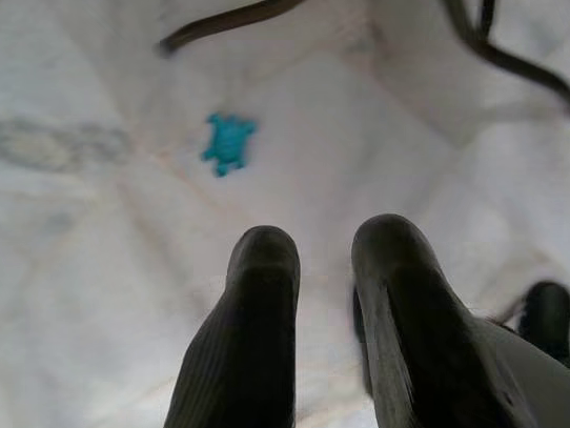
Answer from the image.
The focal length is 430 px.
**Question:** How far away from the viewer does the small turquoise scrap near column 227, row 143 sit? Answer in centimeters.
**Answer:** Its depth is about 64.0 cm.

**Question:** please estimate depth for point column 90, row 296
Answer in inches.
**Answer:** 25.6 in.

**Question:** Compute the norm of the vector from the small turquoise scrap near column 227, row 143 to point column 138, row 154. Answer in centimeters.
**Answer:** I'd say 13.9 cm.

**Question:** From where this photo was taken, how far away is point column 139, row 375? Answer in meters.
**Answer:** About 0.641 m from the camera.

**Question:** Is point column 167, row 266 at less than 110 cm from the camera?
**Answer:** Yes.

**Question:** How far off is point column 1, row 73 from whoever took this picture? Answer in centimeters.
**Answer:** It's about 71.9 cm away.

